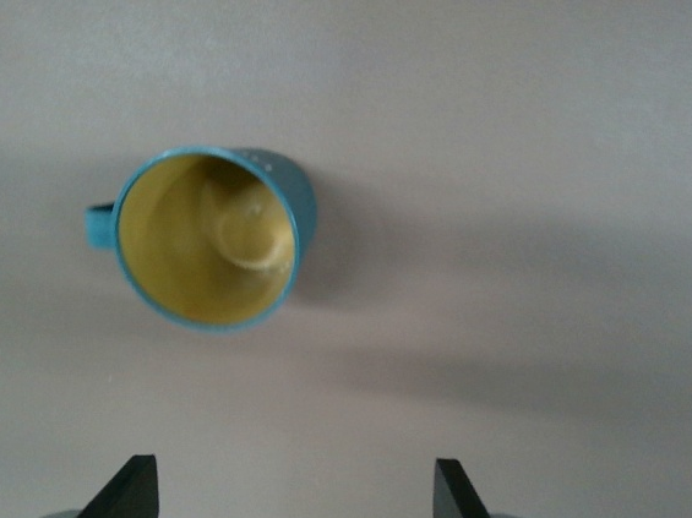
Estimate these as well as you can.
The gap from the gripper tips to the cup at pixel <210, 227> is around 182 mm.
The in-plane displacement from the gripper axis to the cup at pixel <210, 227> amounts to 64 mm left and 87 mm up.
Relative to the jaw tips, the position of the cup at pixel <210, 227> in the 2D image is higher.
